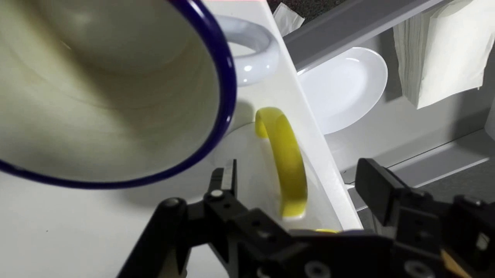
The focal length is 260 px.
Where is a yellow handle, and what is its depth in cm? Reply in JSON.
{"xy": [272, 126], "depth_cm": 16.3}
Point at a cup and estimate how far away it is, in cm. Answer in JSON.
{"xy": [119, 72], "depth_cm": 16.5}
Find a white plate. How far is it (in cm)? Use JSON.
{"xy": [344, 84], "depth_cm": 46.7}
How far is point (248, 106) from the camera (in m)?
0.203
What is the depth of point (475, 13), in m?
0.345
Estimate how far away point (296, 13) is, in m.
1.097
